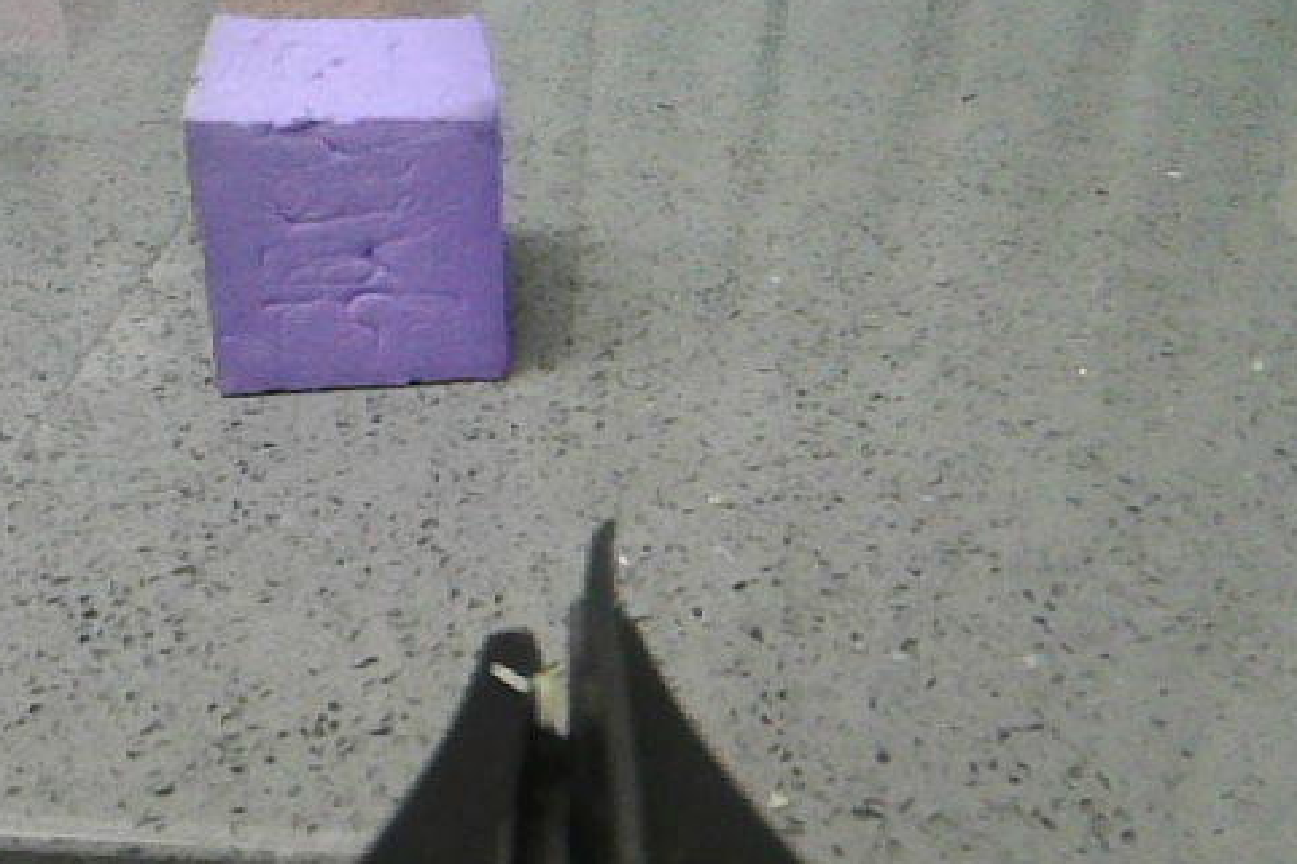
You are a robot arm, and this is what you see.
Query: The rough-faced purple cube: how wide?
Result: around 5.8 cm
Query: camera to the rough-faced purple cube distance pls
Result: around 25.0 cm
